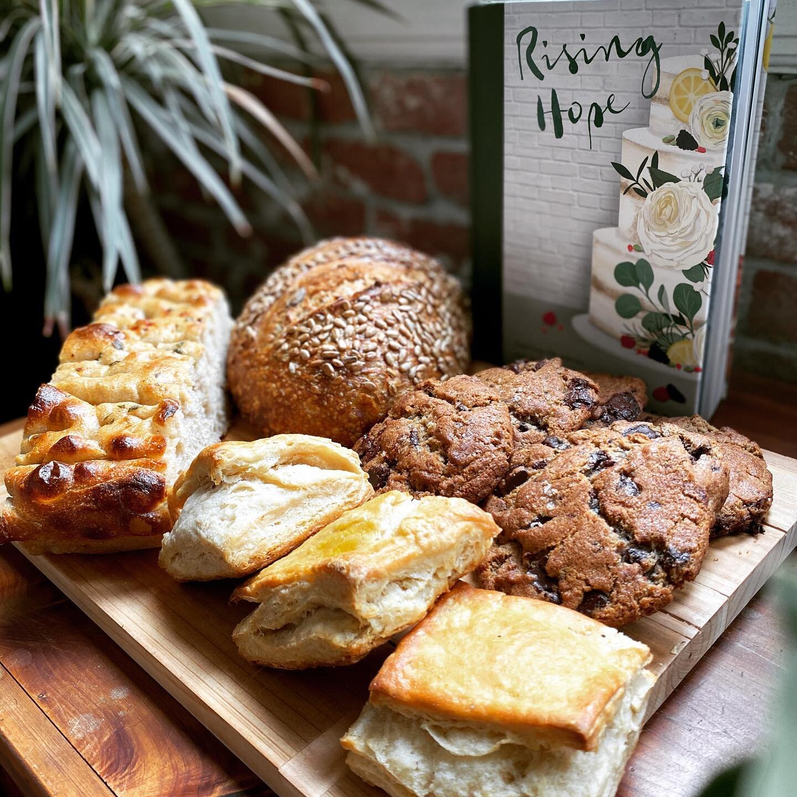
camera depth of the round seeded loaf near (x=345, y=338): 58.7 cm
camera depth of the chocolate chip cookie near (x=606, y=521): 48.5 cm
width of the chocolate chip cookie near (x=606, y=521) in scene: 11.1 cm
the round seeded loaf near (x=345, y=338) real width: 12.8 cm
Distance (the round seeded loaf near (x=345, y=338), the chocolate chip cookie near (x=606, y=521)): 17.2 cm
